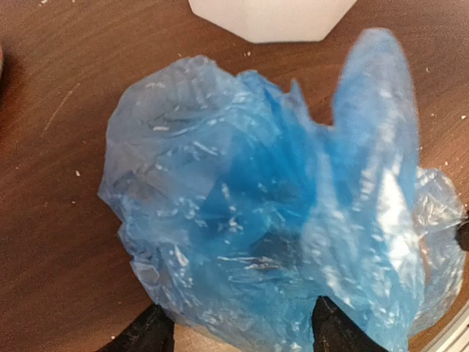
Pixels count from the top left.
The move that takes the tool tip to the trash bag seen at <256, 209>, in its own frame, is 0.8 centimetres right, 1.3 centimetres up and 6.3 centimetres forward.
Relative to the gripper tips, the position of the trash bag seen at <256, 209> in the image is higher.
